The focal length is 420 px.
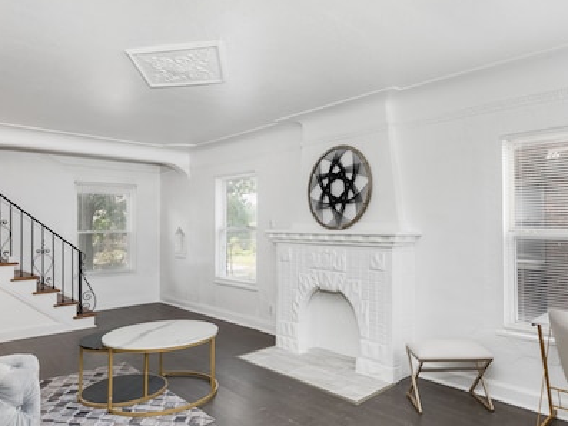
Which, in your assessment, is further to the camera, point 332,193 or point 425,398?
point 332,193

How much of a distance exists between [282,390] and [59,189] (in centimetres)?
497

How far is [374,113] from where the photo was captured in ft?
13.0

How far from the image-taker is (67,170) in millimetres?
6684

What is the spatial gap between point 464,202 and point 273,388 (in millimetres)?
2256

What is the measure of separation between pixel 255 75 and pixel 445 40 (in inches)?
56.8

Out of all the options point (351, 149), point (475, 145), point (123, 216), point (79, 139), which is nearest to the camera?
point (475, 145)

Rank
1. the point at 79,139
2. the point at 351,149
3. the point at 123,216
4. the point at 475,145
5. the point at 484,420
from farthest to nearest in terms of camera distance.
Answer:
the point at 123,216
the point at 79,139
the point at 351,149
the point at 475,145
the point at 484,420

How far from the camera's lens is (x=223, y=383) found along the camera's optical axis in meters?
3.67

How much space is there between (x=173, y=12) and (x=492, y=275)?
9.62 ft

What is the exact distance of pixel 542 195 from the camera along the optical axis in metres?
3.06

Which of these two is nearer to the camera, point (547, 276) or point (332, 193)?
point (547, 276)

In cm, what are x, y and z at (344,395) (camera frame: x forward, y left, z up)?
(333, -50, -148)

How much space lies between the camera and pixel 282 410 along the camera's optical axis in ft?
10.2

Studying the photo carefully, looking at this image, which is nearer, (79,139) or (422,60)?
(422,60)

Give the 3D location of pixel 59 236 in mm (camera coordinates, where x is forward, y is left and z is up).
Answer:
(6456, 3321, -356)

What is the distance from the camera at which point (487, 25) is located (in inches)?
94.7

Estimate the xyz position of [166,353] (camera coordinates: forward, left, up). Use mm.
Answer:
(4518, 1232, -1502)

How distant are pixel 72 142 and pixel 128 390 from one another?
3.55 metres

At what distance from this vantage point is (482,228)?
130 inches

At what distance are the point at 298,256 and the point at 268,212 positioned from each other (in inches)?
42.3

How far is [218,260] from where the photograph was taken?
20.6ft

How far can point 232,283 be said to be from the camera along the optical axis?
236 inches
